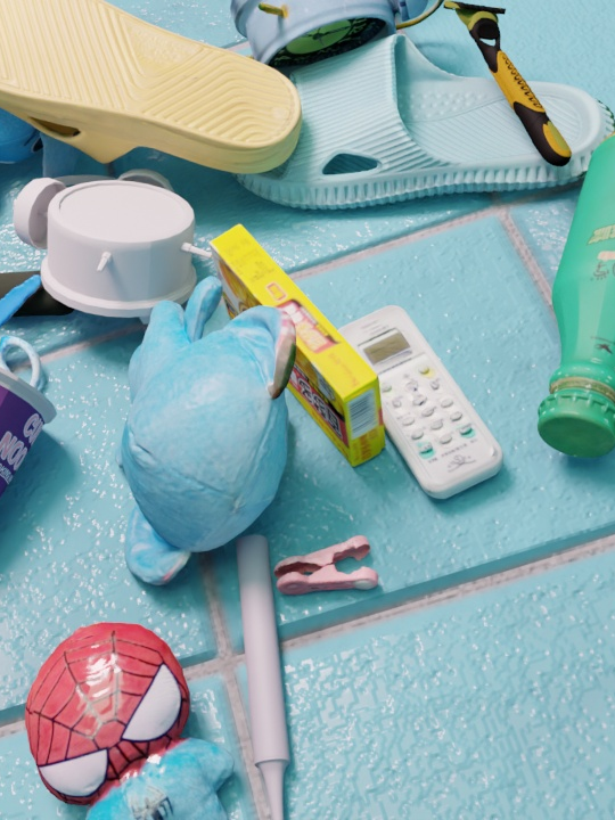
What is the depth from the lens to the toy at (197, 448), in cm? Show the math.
Edge pixels: (203, 279), (172, 579)
Real size across the line of sight ≈ 17.8 cm
Size in the image = √((203 - 172)² + (579 - 279)²) = 302 px
Focal length ≈ 1050 px
Depth = focal length · real size / size in the image = 1050 · 17.8 / 302 = 61.9 cm
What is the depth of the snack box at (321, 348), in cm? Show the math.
Edge pixels: (212, 239), (385, 447)
Real size across the line of sight ≈ 16.4 cm
Size in the image = √((385 - 212)² + (447 - 239)²) = 271 px
Depth = focal length · real size / size in the image = 1050 · 16.4 / 271 = 63.5 cm
